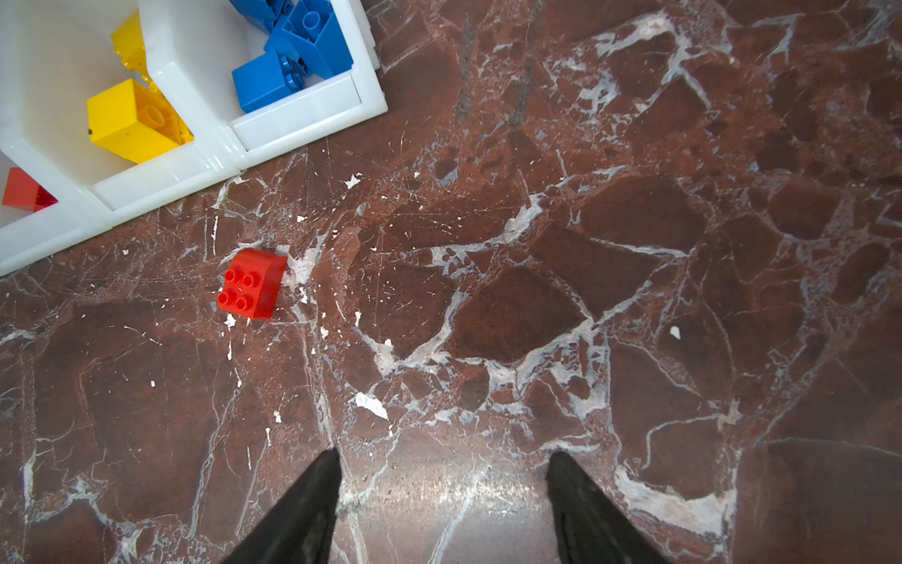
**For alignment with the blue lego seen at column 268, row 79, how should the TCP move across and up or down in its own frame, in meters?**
left by 0.123, up by 0.108

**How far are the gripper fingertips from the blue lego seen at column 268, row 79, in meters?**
0.266

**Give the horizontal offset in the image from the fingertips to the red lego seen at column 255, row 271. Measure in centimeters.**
left by 13.3

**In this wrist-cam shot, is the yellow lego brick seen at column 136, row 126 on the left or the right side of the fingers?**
left

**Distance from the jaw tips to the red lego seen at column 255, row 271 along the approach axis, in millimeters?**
152

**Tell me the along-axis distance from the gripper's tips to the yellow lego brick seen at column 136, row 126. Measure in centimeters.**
17.7

